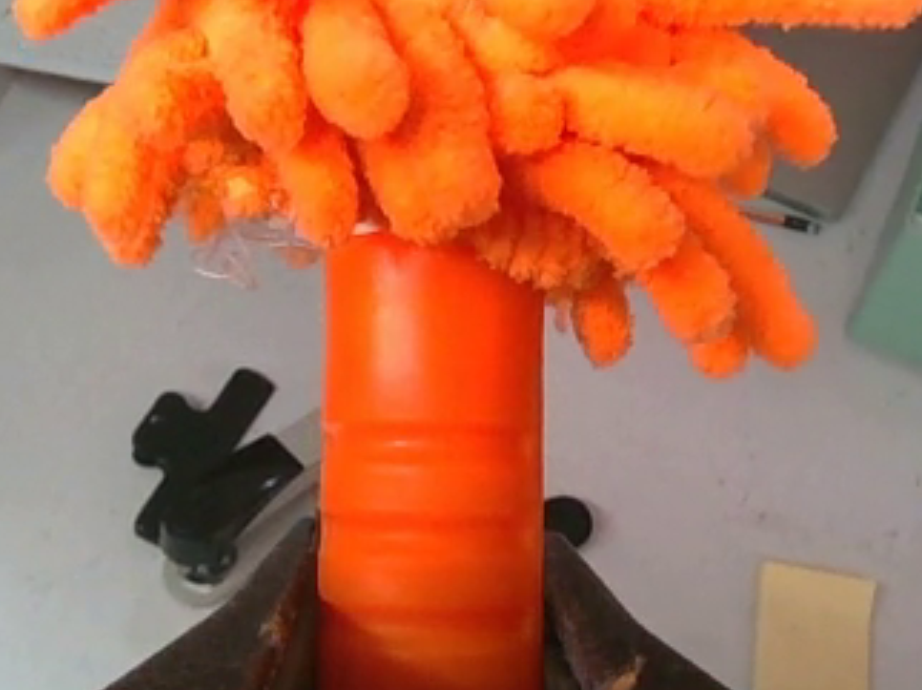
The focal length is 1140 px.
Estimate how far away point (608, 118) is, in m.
0.103
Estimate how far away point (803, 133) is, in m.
0.118
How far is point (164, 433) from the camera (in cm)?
54.5
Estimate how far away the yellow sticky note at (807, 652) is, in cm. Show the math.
Physical size ~ 5.2 cm
Edge pixels: (754, 650), (868, 656)
Size in pixels = sqrt((868 - 754)**2 + (656 - 650)**2) = 114 px
Distance = focal length * physical size / size in pixels = 1140 * 5.2 / 114 = 52.0 cm
